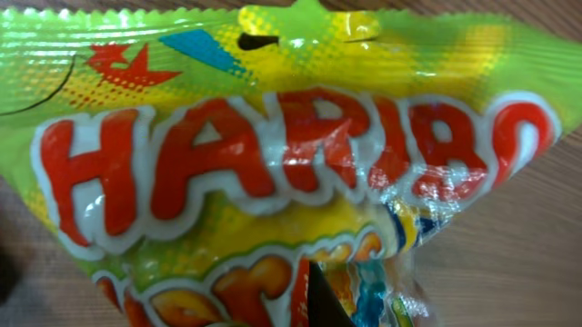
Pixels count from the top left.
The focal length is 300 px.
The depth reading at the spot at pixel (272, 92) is 0.079 meters.
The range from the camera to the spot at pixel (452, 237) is 0.150 meters.
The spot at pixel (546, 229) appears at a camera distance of 0.184 meters.
